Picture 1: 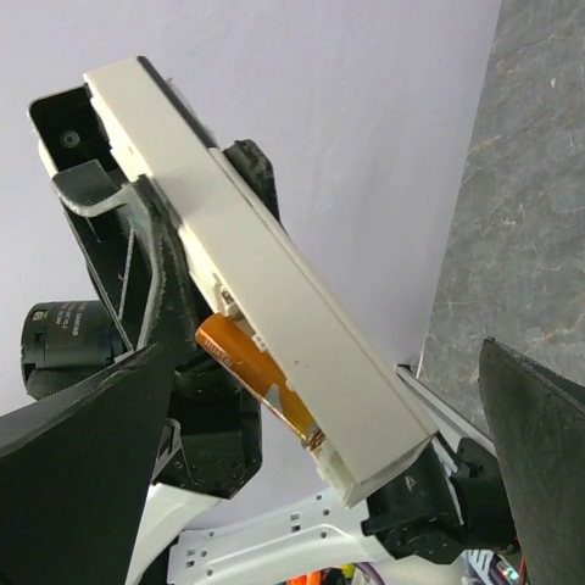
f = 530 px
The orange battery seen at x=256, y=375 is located 2.4 centimeters from the end effector's fingertips.
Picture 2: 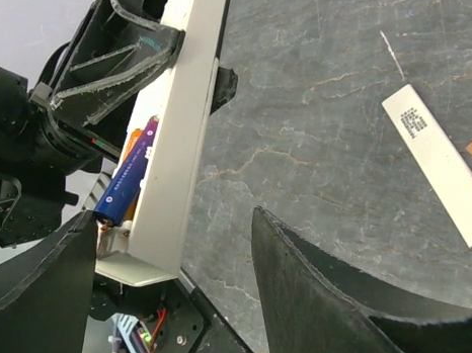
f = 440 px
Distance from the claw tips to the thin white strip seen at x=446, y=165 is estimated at 28.3 centimeters.
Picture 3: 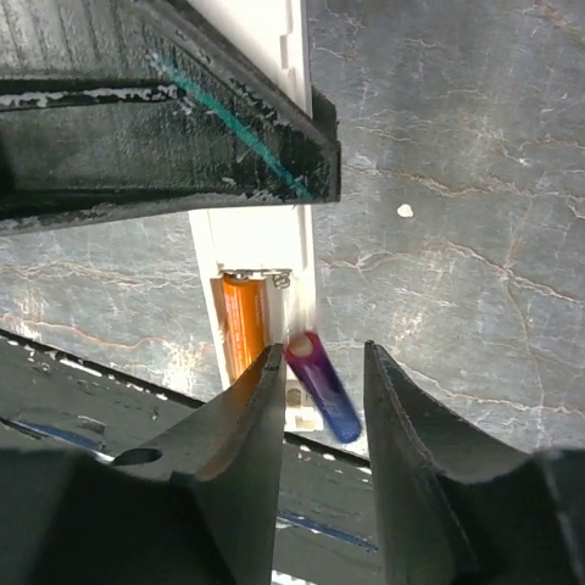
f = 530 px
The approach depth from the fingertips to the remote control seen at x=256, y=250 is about 0.8 centimeters.
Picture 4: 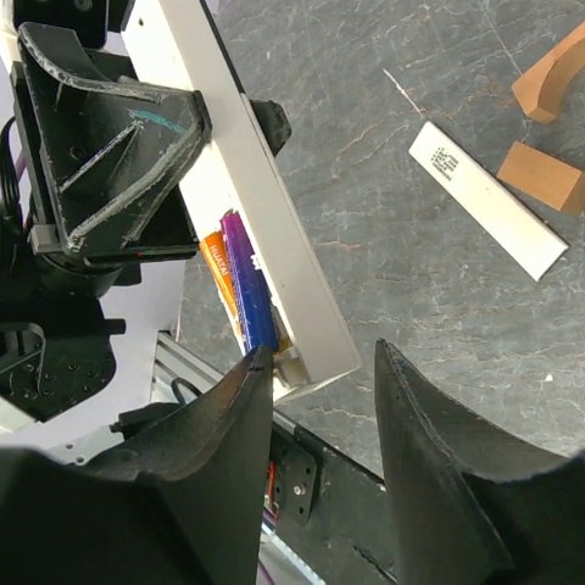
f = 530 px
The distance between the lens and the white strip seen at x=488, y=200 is 35.9 centimeters.
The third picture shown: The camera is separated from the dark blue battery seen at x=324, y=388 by 14.9 centimeters.
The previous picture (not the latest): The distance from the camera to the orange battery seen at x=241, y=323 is 13.8 centimeters.
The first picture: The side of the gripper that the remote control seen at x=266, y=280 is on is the left.
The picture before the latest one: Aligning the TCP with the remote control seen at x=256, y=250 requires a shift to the left.
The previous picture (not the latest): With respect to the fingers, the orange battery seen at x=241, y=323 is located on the left.
